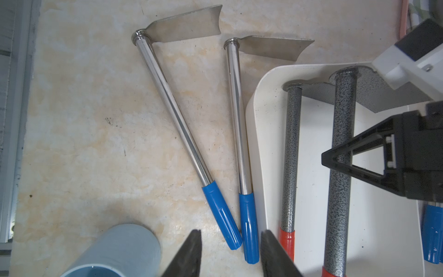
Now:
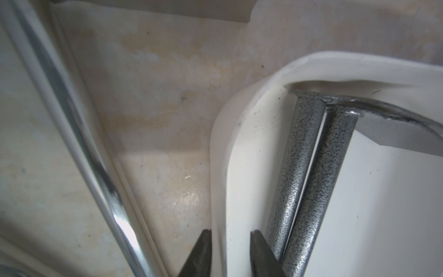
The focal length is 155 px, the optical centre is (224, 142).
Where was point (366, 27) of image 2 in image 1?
[347, 61]
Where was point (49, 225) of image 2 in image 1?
[200, 131]
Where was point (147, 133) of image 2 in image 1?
[246, 96]
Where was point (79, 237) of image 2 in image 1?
[209, 142]
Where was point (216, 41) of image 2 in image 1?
[277, 63]
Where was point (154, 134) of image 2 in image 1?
[249, 97]
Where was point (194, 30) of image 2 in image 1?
[269, 58]
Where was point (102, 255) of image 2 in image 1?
[216, 156]
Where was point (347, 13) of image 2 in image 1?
[335, 55]
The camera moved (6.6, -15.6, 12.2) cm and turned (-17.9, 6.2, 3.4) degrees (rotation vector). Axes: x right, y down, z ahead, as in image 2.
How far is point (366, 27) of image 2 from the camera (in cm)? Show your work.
Match in image 1: (347, 61)
Lens distortion: small, but non-square pixels can throw off triangulation
Estimated depth ≈ 15.0 cm
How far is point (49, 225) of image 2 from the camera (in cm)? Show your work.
Match in image 1: (200, 131)
Lens distortion: small, but non-square pixels can throw off triangulation
Estimated depth ≈ 12.2 cm
